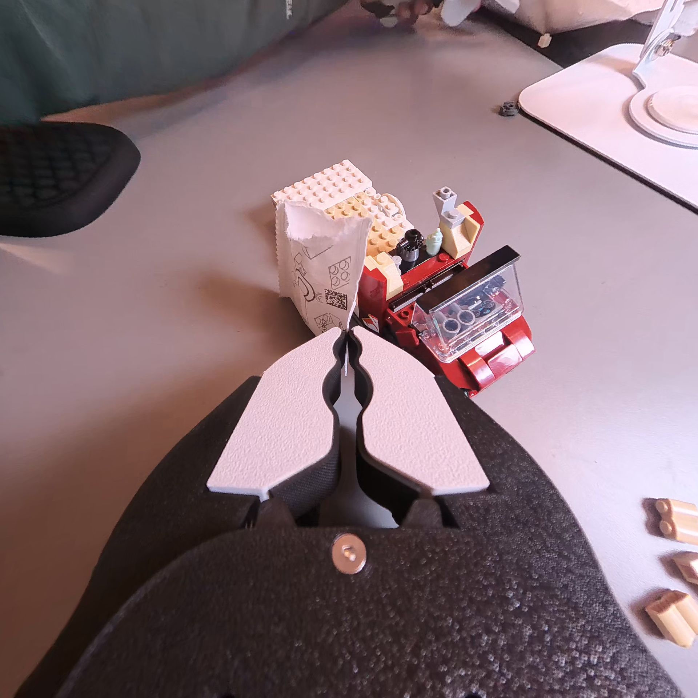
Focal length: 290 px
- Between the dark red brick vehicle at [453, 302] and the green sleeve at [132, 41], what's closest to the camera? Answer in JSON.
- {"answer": "dark red brick vehicle"}
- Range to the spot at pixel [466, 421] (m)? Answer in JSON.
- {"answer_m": 0.080}
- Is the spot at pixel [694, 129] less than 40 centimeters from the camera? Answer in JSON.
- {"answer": true}
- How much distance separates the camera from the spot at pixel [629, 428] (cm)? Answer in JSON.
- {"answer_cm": 14.7}
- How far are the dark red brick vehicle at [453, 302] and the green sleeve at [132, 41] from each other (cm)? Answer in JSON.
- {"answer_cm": 31.3}
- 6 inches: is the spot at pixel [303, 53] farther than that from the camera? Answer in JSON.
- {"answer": true}
